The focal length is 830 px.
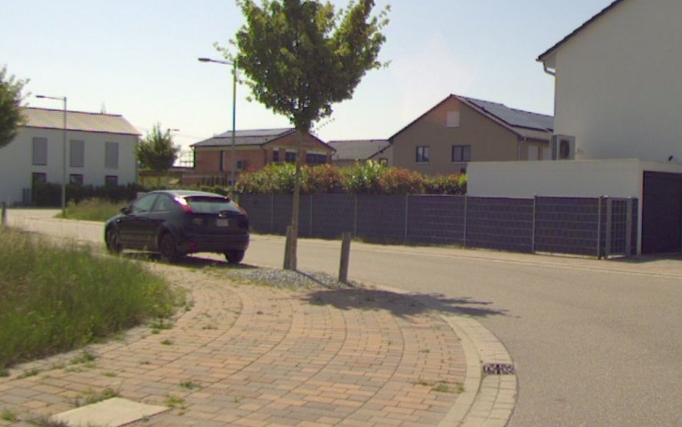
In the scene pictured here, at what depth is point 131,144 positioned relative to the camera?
204 ft

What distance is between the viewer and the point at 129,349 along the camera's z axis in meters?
7.76

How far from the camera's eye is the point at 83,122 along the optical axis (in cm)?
7200

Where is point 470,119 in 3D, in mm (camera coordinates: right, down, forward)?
(10342, -7230, 65351)

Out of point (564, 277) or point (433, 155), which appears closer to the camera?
point (564, 277)

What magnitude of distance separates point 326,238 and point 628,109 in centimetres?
1045

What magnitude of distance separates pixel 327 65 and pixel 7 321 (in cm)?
796

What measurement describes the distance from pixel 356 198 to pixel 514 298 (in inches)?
589

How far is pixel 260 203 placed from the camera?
31958 mm

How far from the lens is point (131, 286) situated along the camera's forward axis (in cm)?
965

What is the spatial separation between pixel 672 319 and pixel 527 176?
1325 cm

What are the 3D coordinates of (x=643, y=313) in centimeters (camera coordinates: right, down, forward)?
(411, 131, 1086)

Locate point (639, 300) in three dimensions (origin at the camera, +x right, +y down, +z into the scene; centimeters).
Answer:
(448, 127, 1203)

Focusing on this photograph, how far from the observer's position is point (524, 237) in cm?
2150

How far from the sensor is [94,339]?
810 centimetres

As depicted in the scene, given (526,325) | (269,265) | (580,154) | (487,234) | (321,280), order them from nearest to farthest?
(526,325) < (321,280) < (269,265) < (487,234) < (580,154)

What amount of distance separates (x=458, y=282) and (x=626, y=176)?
840 cm

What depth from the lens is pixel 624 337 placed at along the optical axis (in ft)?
29.9

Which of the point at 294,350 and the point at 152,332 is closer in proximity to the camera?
the point at 294,350

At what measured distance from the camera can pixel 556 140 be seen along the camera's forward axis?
24.6 m

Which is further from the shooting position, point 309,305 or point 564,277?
point 564,277

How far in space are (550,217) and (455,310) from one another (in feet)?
33.3

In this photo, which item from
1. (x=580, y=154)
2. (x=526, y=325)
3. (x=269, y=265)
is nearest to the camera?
(x=526, y=325)
